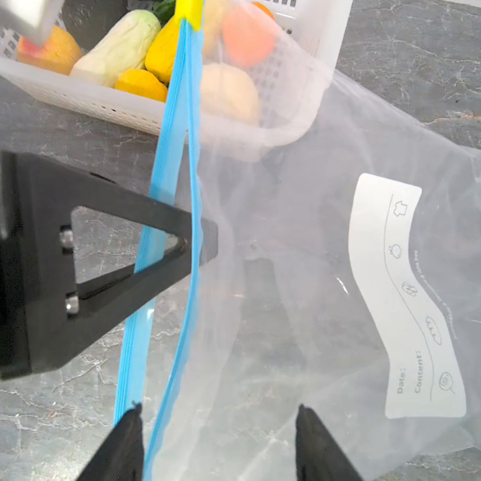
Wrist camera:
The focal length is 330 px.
**To slide the basket at (88,95) to the horizontal centre of the photo, which way should it move, left or right?
a: right b: left**
a

**For someone behind the camera facing the same way, is the basket at (88,95) on their left-hand side?
a: yes b: no**
a

